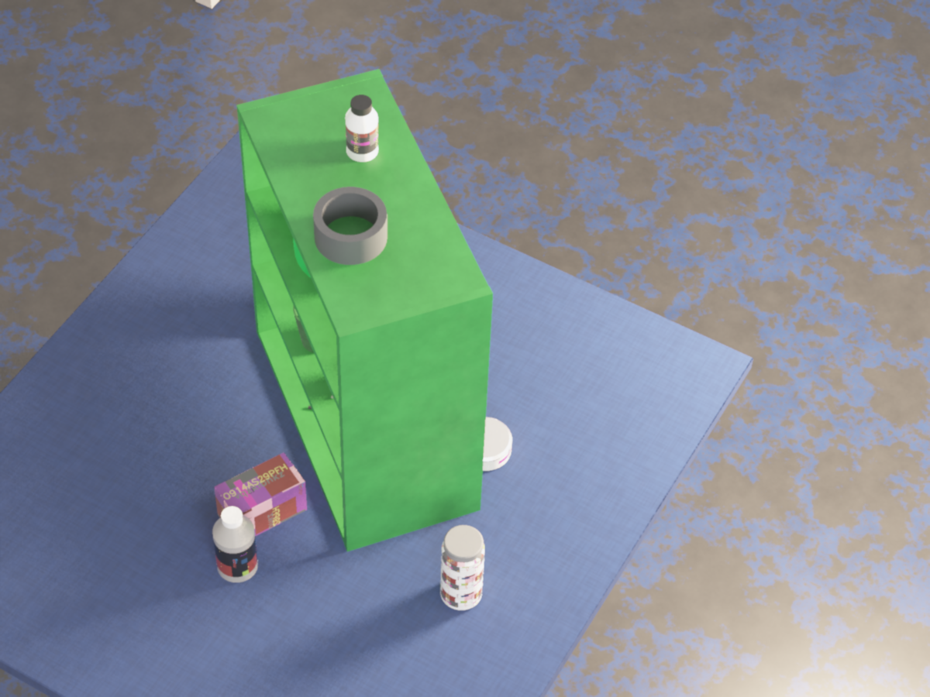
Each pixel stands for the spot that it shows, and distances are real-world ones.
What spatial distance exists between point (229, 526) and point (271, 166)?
0.531 m

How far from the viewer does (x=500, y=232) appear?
173.55 inches

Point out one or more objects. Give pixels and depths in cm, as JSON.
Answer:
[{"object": "box", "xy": [265, 493], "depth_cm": 309.6}]

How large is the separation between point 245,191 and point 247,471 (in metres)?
0.424

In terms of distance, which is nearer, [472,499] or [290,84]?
[472,499]

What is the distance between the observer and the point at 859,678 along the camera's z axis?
3.769 meters

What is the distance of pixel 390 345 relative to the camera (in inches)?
108.87

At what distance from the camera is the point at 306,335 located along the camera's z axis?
3088mm

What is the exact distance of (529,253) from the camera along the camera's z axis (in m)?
4.374

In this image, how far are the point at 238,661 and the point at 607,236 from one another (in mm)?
1691

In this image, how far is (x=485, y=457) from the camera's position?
3.200 m

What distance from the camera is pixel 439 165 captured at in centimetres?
452.4

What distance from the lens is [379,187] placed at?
2.875 m

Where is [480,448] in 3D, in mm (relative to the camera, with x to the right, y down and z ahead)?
(22, 149, 3046)

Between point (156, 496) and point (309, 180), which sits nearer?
point (309, 180)

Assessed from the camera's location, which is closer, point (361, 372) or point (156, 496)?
point (361, 372)

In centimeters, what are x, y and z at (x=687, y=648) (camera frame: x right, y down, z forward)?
(41.2, 55.5, 379.8)

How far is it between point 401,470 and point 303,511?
0.768 ft
